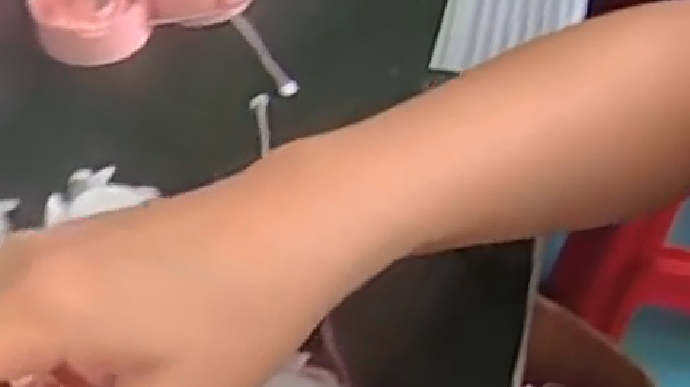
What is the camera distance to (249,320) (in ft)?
0.86

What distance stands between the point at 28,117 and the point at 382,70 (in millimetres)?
163

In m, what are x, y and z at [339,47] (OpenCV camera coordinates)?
(-0.002, -0.071, 0.501)

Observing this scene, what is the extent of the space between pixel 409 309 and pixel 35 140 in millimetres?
184

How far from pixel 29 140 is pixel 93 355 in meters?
0.23

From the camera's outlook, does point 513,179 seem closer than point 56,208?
Yes

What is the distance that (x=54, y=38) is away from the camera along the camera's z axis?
1.600 ft

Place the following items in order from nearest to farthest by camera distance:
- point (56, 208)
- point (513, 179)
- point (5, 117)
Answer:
point (513, 179) → point (56, 208) → point (5, 117)

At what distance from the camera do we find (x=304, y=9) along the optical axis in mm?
507

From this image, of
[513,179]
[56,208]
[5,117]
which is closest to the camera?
[513,179]

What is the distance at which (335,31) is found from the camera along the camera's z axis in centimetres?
50.7

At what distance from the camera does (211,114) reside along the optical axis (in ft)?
1.52

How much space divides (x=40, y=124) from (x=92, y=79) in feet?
0.12

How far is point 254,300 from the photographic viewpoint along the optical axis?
0.26 meters

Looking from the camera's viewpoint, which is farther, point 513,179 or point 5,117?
point 5,117

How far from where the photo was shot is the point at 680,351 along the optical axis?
1232mm

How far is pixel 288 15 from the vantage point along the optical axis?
504mm

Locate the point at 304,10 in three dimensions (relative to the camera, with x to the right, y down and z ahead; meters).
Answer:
(-0.019, -0.089, 0.506)

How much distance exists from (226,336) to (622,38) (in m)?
0.18

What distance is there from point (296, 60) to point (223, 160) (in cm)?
7.4

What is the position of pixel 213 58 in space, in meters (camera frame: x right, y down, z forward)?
(-0.062, -0.063, 0.489)

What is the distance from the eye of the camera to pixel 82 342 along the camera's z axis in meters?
0.25
